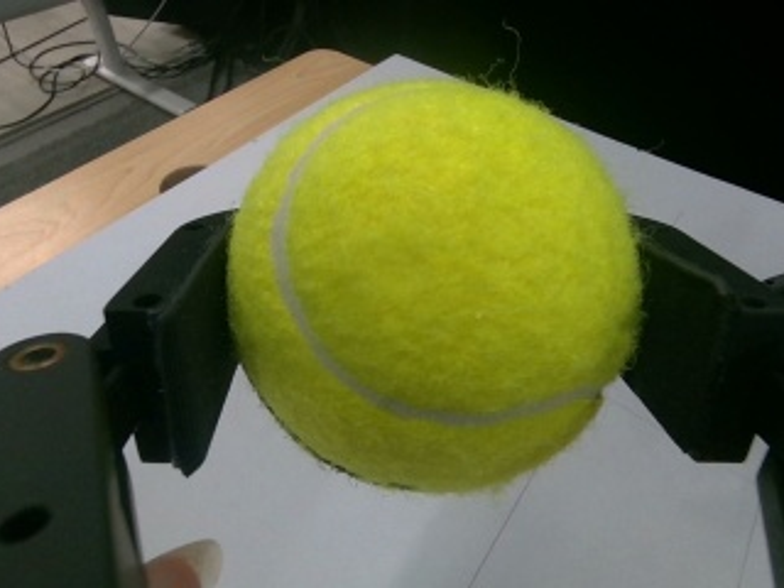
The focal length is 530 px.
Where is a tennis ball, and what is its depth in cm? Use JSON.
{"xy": [434, 265], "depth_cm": 7.6}
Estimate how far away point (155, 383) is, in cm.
7.8
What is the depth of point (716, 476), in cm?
25.7
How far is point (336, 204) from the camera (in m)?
0.079
